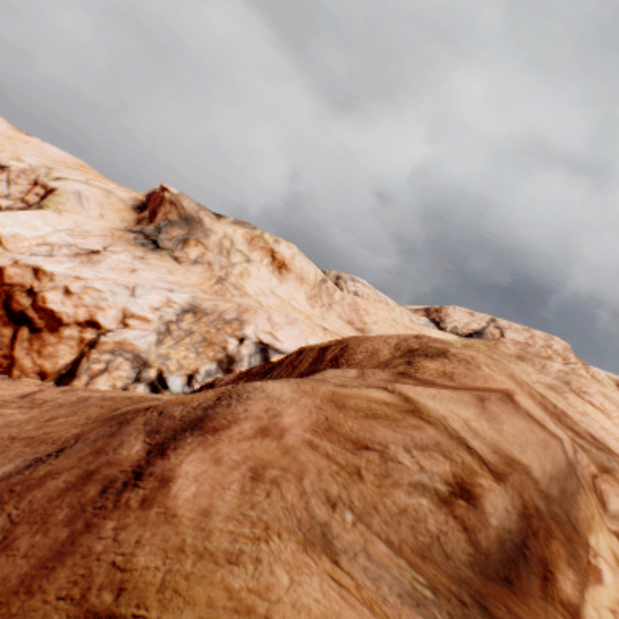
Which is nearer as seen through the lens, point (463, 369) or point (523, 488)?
point (523, 488)

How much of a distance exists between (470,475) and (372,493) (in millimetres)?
1038

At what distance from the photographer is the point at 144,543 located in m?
3.32

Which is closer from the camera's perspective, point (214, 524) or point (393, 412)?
point (214, 524)

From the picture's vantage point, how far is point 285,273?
40472 millimetres

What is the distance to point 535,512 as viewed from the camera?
4.94 metres

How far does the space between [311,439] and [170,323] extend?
850 inches

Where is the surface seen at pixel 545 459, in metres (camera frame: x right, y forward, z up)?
(2.62, 5.73, -1.63)

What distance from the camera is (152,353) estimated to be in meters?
24.2

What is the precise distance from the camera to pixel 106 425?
18.8 feet

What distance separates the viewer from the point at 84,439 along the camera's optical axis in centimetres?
547

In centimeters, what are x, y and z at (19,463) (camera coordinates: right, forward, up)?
(-279, 519, -145)

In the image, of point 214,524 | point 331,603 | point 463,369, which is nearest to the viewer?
point 331,603

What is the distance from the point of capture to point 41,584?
3.29m

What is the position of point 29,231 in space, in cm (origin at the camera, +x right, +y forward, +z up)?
(-1669, 3051, 475)

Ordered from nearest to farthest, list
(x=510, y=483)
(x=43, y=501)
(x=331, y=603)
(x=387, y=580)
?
(x=331, y=603)
(x=387, y=580)
(x=43, y=501)
(x=510, y=483)

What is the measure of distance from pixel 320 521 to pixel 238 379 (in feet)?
28.3

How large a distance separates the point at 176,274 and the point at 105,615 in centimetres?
3131

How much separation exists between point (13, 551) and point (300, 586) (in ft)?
7.29

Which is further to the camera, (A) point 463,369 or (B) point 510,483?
(A) point 463,369

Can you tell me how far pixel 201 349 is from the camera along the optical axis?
24357 mm

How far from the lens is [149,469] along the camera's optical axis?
14.2 ft

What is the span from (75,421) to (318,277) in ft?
121
